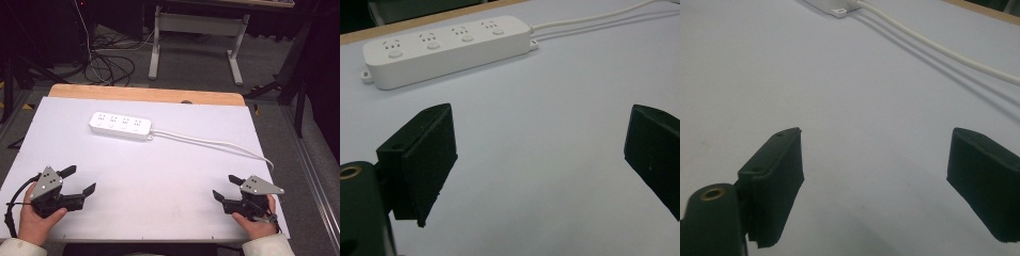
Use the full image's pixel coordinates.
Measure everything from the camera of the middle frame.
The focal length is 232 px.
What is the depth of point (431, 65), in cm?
26.5
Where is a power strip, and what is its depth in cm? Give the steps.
Position in the image: (447, 50)
Edge pixels: (366, 67), (530, 34)
Span in the image = sqrt((530 - 366)^2 + (67 - 34)^2) = 167 px
Physical span: about 19.6 cm
Depth = focal length * physical span / span in the image = 232 * 19.6 / 167 = 27.2 cm
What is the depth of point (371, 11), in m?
1.46
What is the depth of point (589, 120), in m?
0.23
